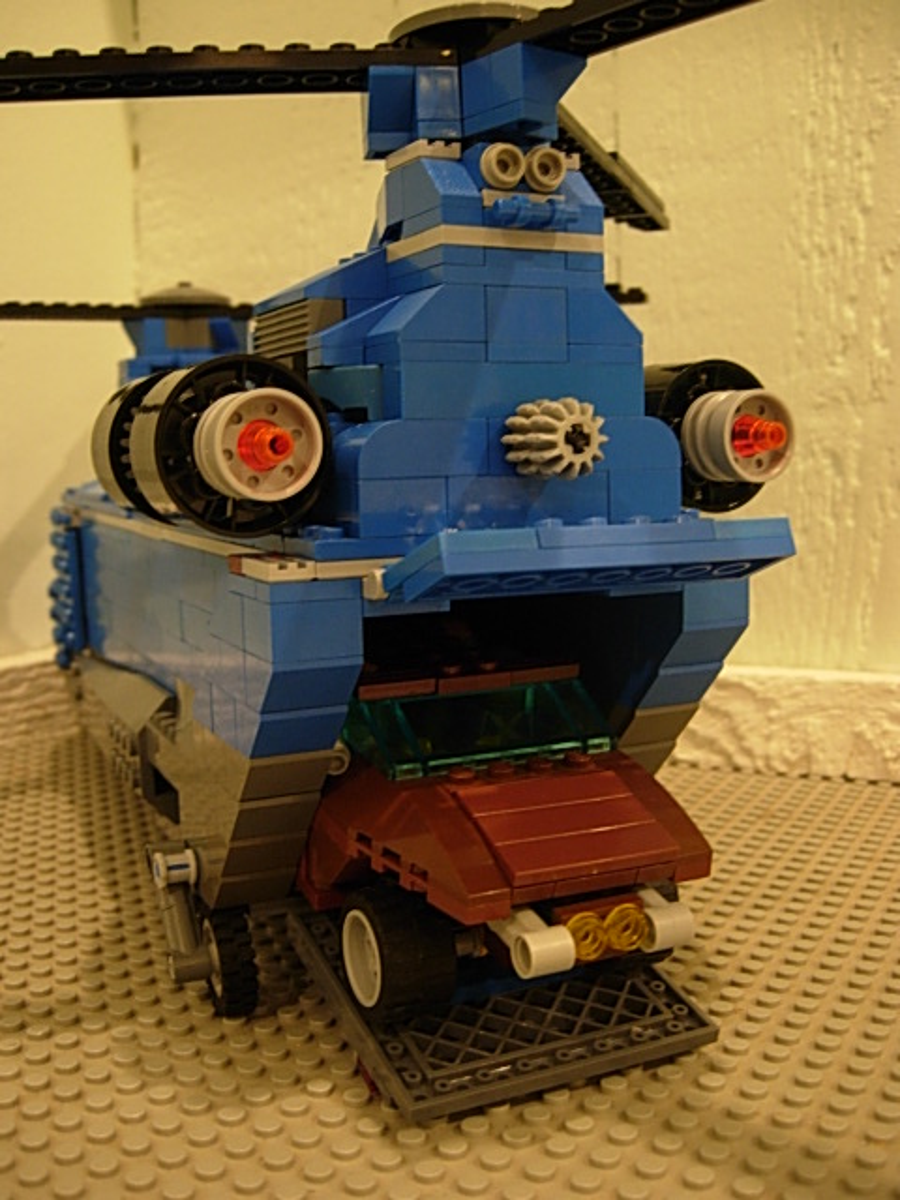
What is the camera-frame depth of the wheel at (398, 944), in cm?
23.3
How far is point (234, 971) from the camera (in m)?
0.253
